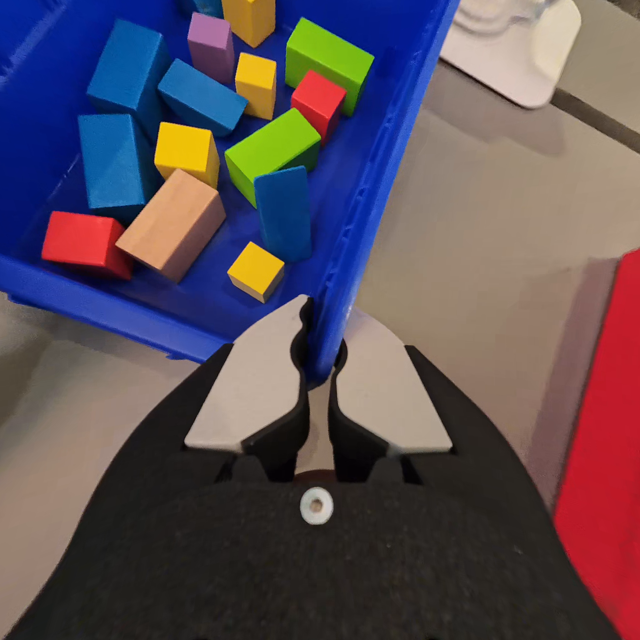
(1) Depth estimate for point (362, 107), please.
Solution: 22.9 centimetres
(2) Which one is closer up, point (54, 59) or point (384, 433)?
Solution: Point (384, 433)
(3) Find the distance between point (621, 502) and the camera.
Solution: 17.0 centimetres
